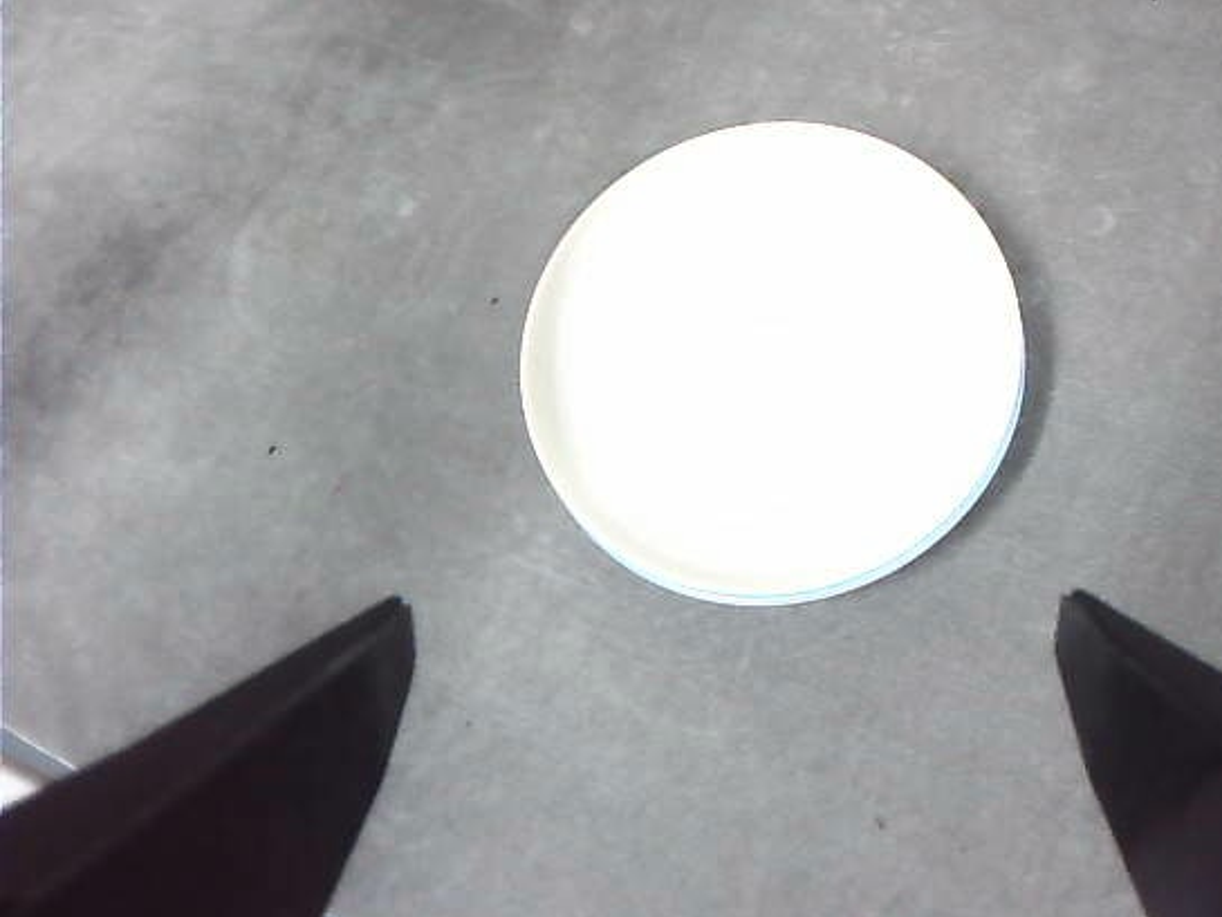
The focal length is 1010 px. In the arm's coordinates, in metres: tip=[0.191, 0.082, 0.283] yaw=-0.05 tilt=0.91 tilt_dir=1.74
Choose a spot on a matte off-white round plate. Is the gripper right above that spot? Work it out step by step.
Matte off-white round plate: pixel (770, 366)
Where the gripper would land: (931, 838)
Error right in the picture ≈ -0.051 m
Error up in the picture ≈ 0.184 m
Picture right, in the arm's axes = (cos(yaw), sin(yaw)) = (cos(-0.05), sin(-0.05)) = (0.999, -0.050)
Picture up, in the arm's axes = (-sin(yaw), cos(yaw)) = (0.050, 0.999)
Move = error right × picture right + error up × picture up = -0.051 × (0.999, -0.050) + 0.184 × (0.050, 0.999) = (-0.042, 0.186) m
New position = tip + move = (0.191, 0.082) + (-0.042, 0.186) = (0.149, 0.268) m
Length of the move = √((-0.042)² + 0.186²) = 0.191 m
Lined up (within 0.02 m)? 0.191 ≥ 0.02, so no
